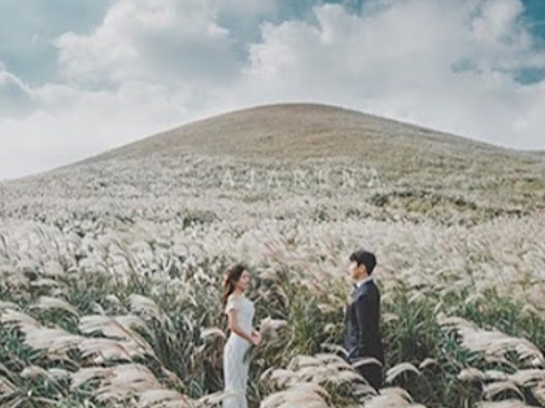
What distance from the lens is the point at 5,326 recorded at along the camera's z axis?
20.9 ft

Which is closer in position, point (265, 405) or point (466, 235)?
point (265, 405)

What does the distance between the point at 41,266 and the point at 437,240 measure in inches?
270

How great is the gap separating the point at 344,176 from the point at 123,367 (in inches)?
1549

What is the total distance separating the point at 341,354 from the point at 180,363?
1.82 meters

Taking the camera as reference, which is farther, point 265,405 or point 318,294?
point 318,294

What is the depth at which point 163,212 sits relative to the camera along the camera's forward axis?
23729 mm

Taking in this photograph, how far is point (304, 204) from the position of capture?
2942cm

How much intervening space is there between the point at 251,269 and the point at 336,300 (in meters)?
1.66

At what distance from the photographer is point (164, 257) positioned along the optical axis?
9046 millimetres

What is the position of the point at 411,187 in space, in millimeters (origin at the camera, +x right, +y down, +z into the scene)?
(8335, -978, 38948)

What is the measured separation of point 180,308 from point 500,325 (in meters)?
3.70

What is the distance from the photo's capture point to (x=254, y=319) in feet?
27.5

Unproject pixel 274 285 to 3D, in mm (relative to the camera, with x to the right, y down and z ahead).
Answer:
(36, 1092, 8845)

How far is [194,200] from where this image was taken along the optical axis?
102ft

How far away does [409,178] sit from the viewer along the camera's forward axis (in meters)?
43.3

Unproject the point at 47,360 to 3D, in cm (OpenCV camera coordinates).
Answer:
(-224, 157, 669)

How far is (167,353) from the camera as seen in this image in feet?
23.7

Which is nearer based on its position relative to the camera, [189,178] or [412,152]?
[189,178]

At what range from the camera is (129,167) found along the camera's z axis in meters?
53.1

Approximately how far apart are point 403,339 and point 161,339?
274 centimetres

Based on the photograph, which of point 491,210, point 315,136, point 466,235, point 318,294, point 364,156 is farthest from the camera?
point 315,136

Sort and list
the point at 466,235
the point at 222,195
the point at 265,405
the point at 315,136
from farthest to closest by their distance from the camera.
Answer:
1. the point at 315,136
2. the point at 222,195
3. the point at 466,235
4. the point at 265,405
